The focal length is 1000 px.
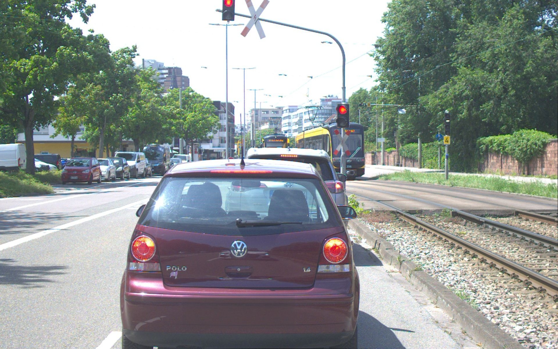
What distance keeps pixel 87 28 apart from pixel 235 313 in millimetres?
45755

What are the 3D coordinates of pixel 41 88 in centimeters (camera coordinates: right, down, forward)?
(-1202, -419, 5090)

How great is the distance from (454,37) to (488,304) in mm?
64599

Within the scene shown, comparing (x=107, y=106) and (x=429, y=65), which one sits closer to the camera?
(x=107, y=106)

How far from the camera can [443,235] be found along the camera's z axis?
743 inches

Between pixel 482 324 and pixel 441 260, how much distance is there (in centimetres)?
629

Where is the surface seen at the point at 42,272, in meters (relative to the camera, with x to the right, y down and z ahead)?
(-2.98, 1.28, 12.67)

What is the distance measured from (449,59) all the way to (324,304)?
222ft

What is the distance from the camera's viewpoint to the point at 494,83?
69158 mm

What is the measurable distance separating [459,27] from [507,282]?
64723mm

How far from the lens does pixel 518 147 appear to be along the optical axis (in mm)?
58498

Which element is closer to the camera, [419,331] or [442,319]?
[419,331]

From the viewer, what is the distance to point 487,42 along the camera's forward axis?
2790 inches

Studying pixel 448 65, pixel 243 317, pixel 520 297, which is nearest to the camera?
pixel 243 317

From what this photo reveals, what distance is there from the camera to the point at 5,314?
928cm

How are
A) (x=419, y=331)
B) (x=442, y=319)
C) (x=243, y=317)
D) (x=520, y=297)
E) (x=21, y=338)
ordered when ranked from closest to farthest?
(x=243, y=317), (x=21, y=338), (x=419, y=331), (x=442, y=319), (x=520, y=297)

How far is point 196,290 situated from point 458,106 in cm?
6497

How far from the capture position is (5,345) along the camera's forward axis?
785 centimetres

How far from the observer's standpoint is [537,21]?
232 feet

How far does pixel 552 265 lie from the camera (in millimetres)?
14220

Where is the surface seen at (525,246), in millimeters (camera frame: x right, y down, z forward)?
(4283, 1290, 17169)

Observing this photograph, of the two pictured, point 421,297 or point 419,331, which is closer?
point 419,331

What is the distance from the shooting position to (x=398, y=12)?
256ft
